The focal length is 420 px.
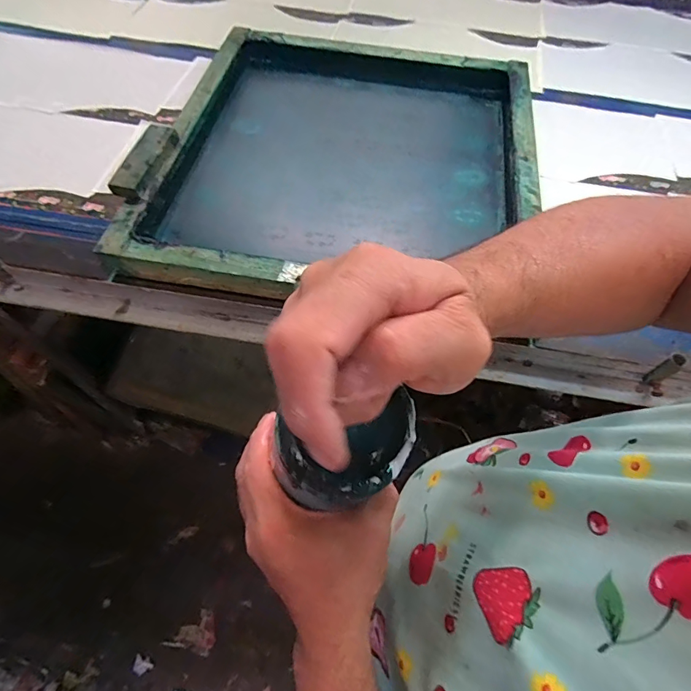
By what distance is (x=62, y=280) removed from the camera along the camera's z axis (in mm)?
619

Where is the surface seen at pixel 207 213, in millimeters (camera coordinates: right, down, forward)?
(-229, -218, 695)

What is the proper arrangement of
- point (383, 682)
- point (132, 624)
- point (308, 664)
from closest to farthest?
point (308, 664)
point (383, 682)
point (132, 624)

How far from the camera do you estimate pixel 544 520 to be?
26.7 centimetres

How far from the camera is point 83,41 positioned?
3.156ft

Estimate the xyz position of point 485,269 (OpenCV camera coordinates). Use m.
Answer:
(0.076, -0.041, 0.229)

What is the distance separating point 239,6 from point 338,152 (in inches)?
26.86

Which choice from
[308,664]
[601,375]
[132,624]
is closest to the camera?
[308,664]

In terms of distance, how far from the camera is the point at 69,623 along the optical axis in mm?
1240

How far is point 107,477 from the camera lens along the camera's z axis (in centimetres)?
142.8

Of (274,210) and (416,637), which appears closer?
(416,637)

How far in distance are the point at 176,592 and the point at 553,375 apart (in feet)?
4.42

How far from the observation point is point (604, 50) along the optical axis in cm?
101.9

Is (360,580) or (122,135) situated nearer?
(360,580)

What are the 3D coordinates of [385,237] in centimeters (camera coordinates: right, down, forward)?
(6.4, -17.4, 67.7)

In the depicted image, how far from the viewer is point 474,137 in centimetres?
83.5

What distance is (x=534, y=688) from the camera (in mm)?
212

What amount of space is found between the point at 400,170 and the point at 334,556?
68.4 centimetres

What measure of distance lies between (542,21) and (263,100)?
83.1cm

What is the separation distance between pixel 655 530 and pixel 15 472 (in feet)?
6.14

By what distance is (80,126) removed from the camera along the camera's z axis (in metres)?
0.80

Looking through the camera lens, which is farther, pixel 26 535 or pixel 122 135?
pixel 26 535

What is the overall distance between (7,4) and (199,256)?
1.19 m
